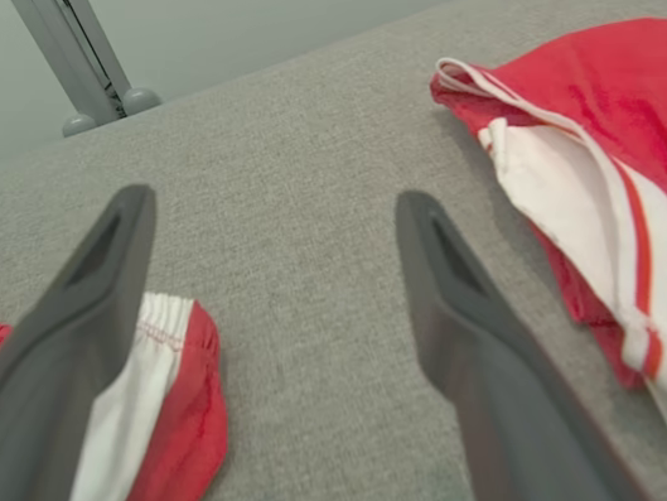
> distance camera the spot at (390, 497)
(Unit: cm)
Looks like 16.1 centimeters.
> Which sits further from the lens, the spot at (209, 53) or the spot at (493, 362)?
The spot at (209, 53) is farther.
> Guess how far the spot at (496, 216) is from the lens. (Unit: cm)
Somewhere near 21.9 centimeters.
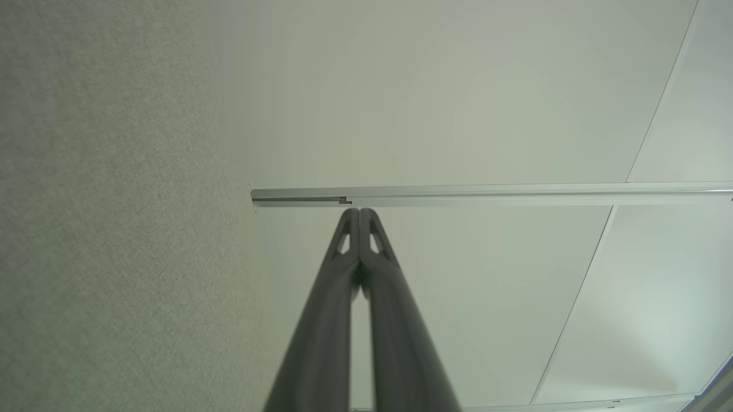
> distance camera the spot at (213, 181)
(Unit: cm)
Looks like 30.0 centimeters.
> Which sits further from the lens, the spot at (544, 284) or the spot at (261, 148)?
The spot at (544, 284) is farther.
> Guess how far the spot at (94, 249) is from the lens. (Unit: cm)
Somewhere near 15.9 centimeters.
